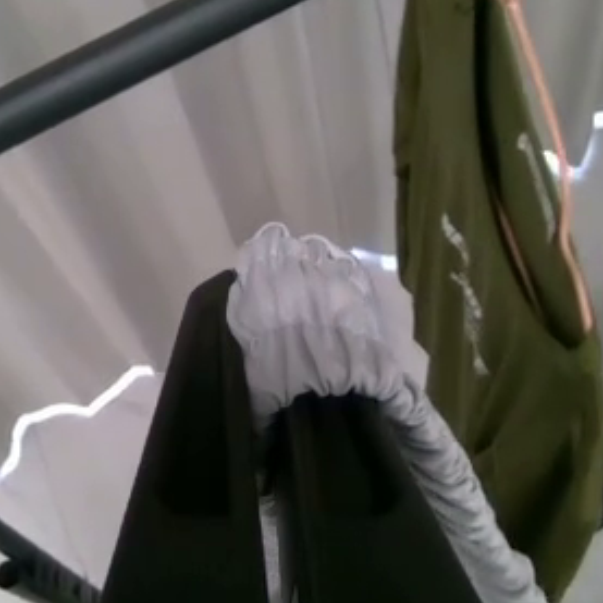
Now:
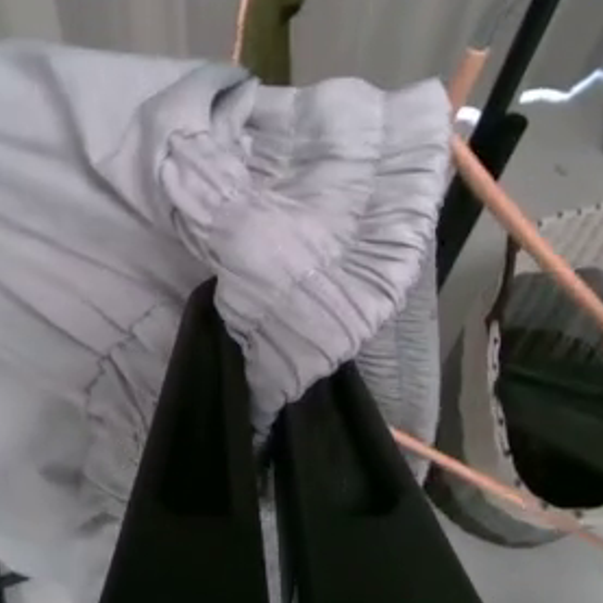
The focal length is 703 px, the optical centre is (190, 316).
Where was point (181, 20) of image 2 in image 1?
[310, 109]
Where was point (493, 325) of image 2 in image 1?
out of view
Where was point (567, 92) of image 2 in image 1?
out of view
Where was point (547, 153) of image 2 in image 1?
out of view
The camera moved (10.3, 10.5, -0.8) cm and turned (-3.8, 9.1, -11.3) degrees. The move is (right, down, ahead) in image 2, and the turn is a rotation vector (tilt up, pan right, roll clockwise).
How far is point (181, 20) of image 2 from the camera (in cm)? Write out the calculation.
Same point in image 1: (310, 109)
Lens distortion: small
Without the rotation = (310, 109) rotated by (3.8, -9.1, 11.3) degrees = (242, 79)
Disparity in x = 242 - 181 = 61 px
Pixels from centre = 242 - 190 = 52 px
Depth = (focal length * move right - pixels from centre * move ahead) / disparity = (703 * 10.3 - 52 * (-0.8)) / 61 = (7240.9 - (-41.6)) / 61 = 7282.5 / 61 = 119.4 cm
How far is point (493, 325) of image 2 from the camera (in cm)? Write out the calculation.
Same point in image 1: out of view, so can't triangulate
Estimated depth ~ 88.5 cm
